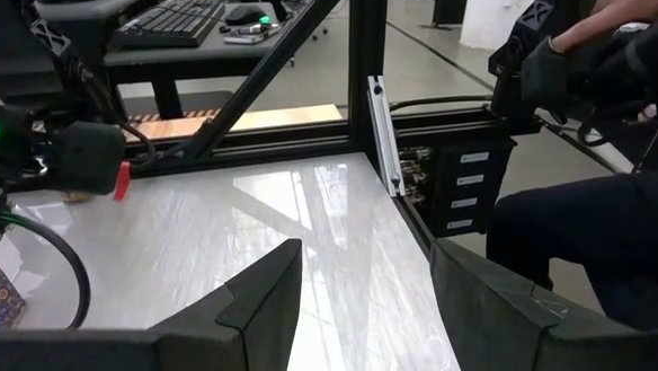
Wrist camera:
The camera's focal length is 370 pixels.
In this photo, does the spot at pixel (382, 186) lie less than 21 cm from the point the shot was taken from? No
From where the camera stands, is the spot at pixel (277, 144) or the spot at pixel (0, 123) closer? The spot at pixel (0, 123)
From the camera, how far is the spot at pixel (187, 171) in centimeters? 46.7 cm
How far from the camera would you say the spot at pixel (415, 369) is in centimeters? 25.1 cm
